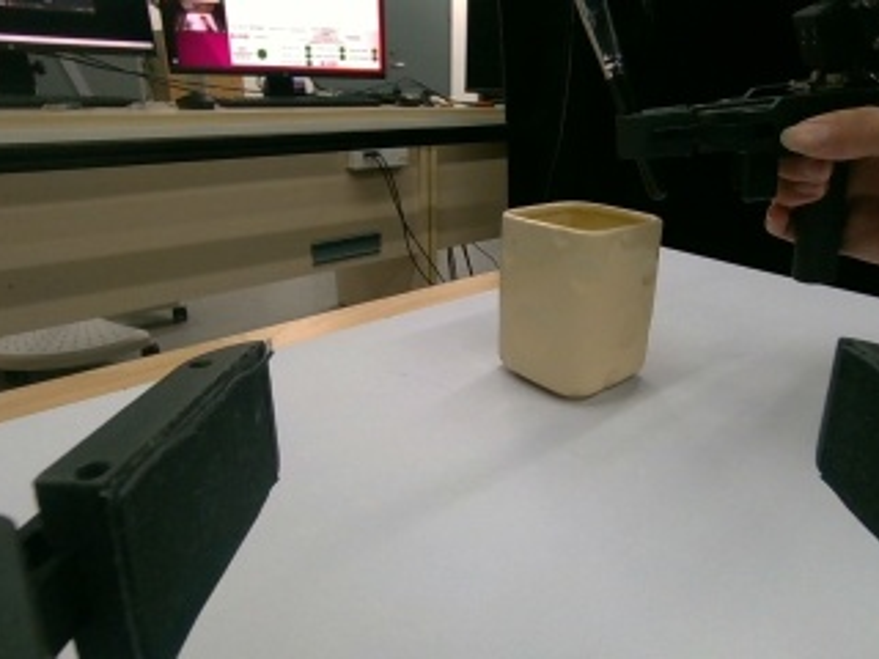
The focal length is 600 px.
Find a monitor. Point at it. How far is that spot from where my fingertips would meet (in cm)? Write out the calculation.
Where the fingertips would meet: at (532, 368), depth ≈ 11.4 cm
Monitor: at (281, 39), depth ≈ 164.6 cm
Forward = object depth - fingertip depth = 164.6 - 11.4 = 153.2 cm
Right of the fingertips ≈ -56.6 cm
Down from the fingertips ≈ -81.2 cm
Distance = sqrt(forward^2 + right^2 + down^2) = sqrt(153.2^2 + (-56.6)^2 + (-81.2)^2) = 182.4 cm
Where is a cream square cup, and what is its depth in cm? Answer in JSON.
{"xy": [580, 245], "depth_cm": 33.5}
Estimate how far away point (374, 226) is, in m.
1.644
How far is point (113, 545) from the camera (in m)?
0.060
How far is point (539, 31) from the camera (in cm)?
128.8
